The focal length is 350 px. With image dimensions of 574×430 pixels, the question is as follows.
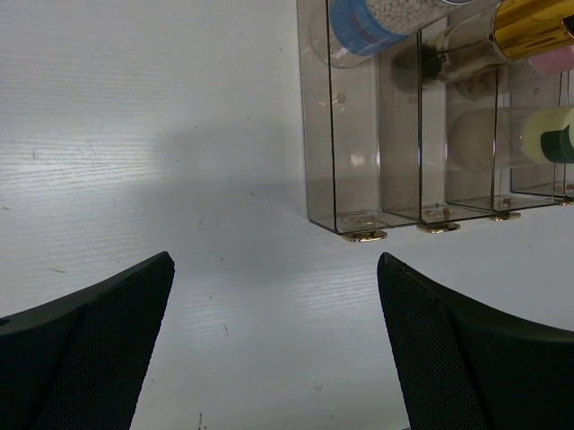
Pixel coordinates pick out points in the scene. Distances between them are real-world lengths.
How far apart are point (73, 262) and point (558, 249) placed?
53.7cm

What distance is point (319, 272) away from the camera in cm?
34.1

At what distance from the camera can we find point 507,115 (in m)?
0.311

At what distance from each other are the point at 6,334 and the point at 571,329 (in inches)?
24.05

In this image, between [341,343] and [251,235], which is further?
[341,343]

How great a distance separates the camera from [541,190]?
0.409 metres

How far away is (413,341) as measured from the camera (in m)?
0.104

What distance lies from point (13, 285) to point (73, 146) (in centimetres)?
11.5

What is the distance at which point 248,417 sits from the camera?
0.342 meters

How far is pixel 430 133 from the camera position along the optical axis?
356 mm

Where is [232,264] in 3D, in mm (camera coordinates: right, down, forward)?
(-48, 41, 313)

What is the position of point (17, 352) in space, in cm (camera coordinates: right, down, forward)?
(-5.0, 2.5, 6.4)

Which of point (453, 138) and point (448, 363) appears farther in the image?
point (453, 138)

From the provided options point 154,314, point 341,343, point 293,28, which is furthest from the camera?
point 341,343

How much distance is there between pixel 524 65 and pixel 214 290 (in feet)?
1.320

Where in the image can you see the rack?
(359, 179)

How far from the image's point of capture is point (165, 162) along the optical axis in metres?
0.283

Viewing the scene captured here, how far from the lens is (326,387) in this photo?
1.196ft
